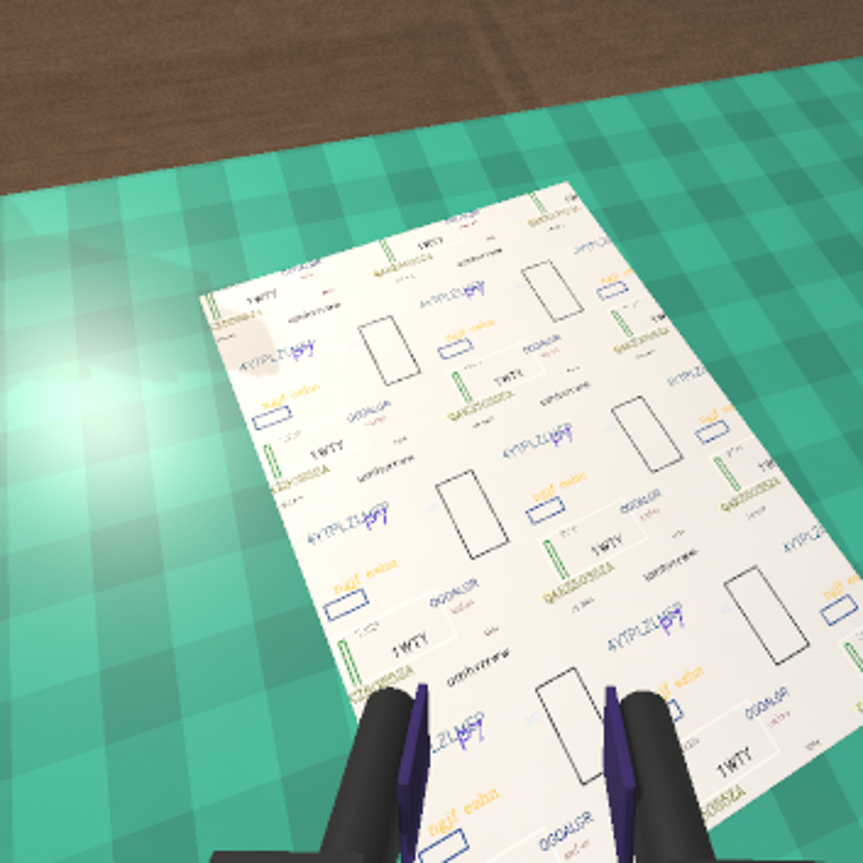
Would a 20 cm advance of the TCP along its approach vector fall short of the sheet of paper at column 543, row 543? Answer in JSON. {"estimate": false}
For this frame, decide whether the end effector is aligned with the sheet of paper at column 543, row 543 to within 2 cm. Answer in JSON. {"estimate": false}
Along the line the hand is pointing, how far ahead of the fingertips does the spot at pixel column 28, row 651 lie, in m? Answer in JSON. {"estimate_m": 0.106}
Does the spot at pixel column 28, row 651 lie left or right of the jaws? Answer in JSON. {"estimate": "left"}
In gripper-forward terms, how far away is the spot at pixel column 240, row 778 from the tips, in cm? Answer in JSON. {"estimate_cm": 8.6}
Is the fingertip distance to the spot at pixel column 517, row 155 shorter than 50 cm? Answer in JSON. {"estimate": true}
